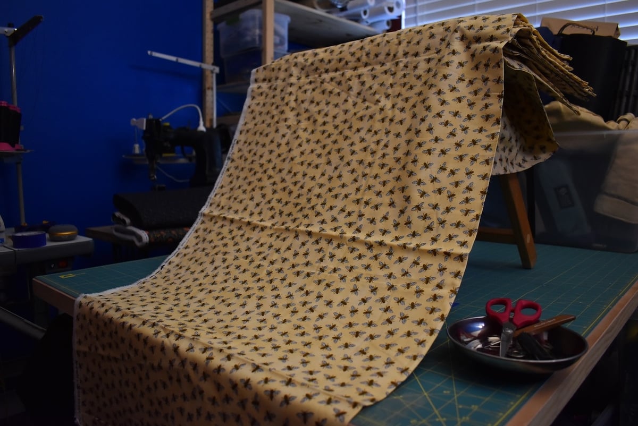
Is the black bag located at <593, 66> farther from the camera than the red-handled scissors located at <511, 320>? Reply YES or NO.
YES
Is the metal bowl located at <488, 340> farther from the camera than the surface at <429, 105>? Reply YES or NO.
NO
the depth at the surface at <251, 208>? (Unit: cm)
106 cm
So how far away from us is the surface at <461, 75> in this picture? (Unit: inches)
35 in
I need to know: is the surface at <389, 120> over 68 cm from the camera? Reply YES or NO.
YES
